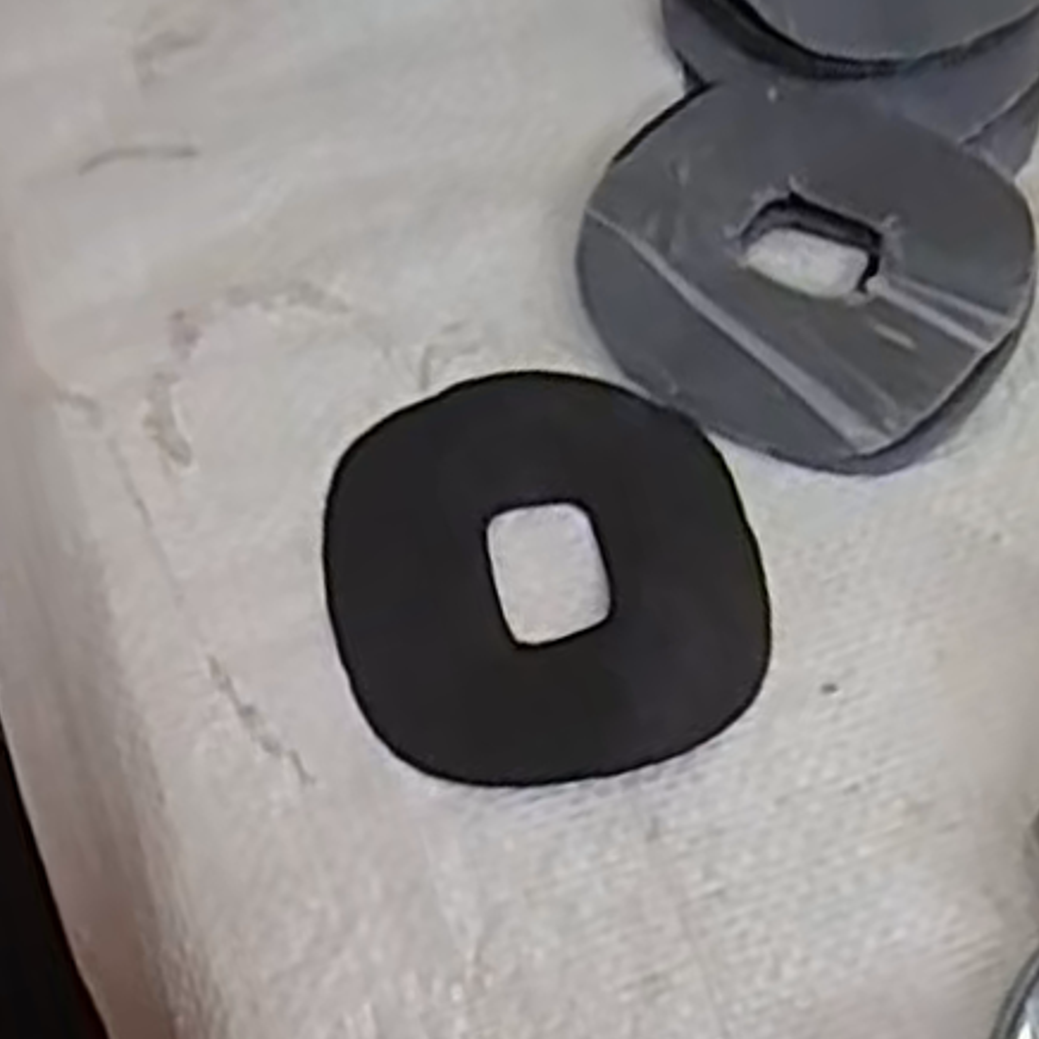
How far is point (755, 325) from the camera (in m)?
0.318
